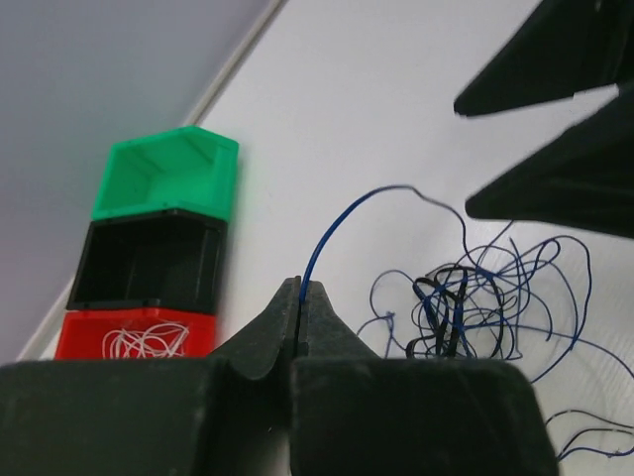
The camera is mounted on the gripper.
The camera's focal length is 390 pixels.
### Could you estimate how far the square black plastic bin seen at x=159, y=258 is from the camera?
Seen from the camera, the square black plastic bin seen at x=159, y=258 lies at a depth of 54.4 cm.

### How much does the square black plastic bin seen at x=159, y=258 measure along its longest side?
Measured end to end, the square black plastic bin seen at x=159, y=258 is approximately 18.3 cm.

